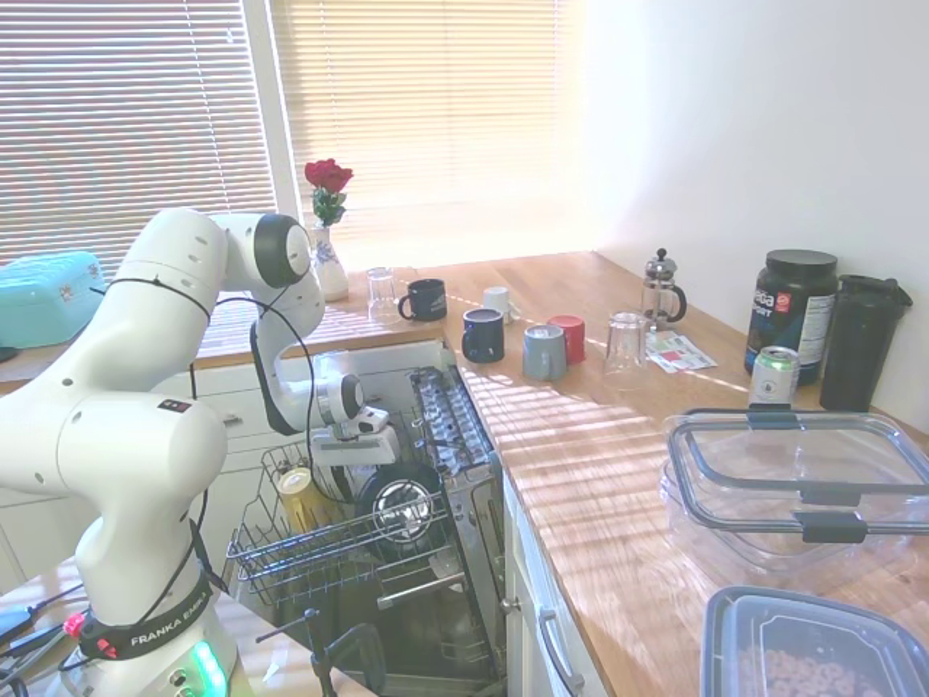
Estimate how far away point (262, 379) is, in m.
1.01
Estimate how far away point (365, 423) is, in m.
1.16
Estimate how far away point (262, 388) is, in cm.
102.3
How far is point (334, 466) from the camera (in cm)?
124.7
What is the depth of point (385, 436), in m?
1.18
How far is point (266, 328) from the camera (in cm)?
93.8
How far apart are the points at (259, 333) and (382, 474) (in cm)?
44.0
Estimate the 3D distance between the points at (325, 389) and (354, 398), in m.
0.06
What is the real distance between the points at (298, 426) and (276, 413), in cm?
4.8
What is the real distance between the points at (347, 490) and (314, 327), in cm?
47.8
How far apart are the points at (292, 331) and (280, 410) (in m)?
0.19
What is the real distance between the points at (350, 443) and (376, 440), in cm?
6.5
